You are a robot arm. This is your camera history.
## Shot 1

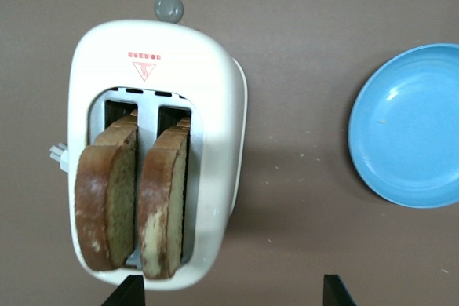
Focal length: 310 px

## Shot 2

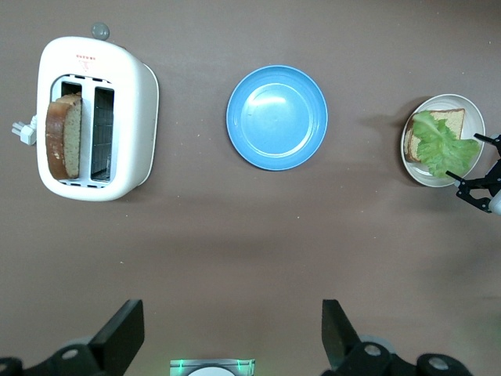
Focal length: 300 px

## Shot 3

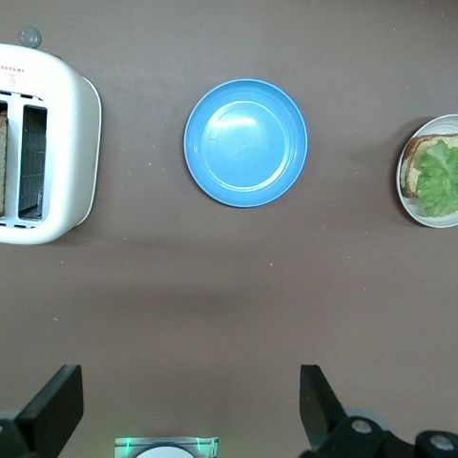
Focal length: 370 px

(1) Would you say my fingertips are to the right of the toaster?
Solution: Yep.
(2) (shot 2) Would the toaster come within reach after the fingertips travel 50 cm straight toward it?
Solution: Yep.
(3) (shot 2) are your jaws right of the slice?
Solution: Yep.
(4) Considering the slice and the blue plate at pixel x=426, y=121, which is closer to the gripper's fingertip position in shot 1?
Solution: slice
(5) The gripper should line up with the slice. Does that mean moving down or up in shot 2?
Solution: up
